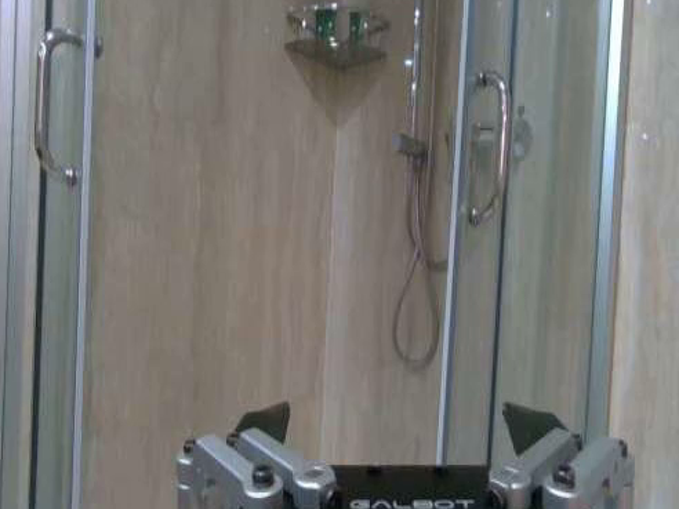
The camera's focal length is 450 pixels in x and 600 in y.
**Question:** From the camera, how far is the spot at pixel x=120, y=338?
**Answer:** about 109.9 centimeters

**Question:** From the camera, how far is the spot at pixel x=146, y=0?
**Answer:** about 112.1 centimeters

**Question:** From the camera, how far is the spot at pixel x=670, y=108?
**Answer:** about 75.8 centimeters

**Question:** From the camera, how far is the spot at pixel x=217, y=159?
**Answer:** about 123.8 centimeters

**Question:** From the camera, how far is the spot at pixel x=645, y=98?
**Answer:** about 78.6 centimeters

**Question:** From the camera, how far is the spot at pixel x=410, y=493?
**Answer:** about 12.5 centimeters

